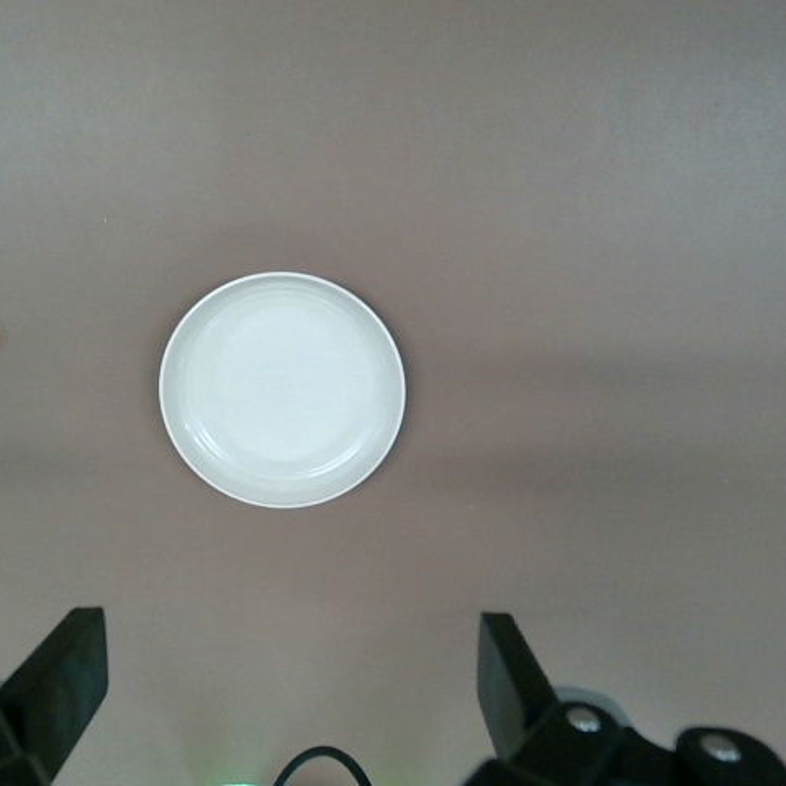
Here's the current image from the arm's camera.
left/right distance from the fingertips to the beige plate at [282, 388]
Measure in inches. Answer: 1.3 inches to the left
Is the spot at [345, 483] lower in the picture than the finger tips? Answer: no
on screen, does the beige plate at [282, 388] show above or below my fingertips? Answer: above
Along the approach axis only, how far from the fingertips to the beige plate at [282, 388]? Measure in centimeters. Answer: 37.5 centimeters
